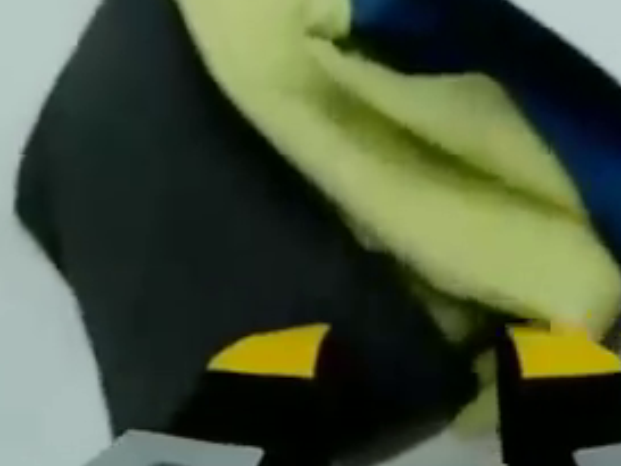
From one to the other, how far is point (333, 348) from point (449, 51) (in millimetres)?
140

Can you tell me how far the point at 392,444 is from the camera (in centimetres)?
14.3

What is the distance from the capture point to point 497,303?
11.7cm

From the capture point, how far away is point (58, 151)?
211mm

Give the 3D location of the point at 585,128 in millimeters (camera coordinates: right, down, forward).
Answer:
(85, -30, 131)

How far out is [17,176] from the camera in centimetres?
21.4

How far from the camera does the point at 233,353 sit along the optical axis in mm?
104

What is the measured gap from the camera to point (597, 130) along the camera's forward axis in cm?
12.7

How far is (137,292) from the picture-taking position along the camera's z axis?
16.4 centimetres

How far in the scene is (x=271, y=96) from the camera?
181 mm

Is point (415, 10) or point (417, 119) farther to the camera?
point (415, 10)

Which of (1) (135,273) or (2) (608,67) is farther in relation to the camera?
(2) (608,67)

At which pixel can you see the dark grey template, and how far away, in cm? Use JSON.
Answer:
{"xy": [133, 233], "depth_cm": 17.8}

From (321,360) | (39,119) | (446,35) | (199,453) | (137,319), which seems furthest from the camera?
(39,119)

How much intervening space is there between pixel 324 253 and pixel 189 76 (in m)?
0.114

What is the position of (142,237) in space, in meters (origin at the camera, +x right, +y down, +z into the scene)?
(-0.064, 0.004, 0.176)

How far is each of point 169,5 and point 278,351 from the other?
8.67 inches

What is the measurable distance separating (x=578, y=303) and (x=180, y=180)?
0.476 ft

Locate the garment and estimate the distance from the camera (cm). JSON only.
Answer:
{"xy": [360, 153], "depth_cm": 16.2}
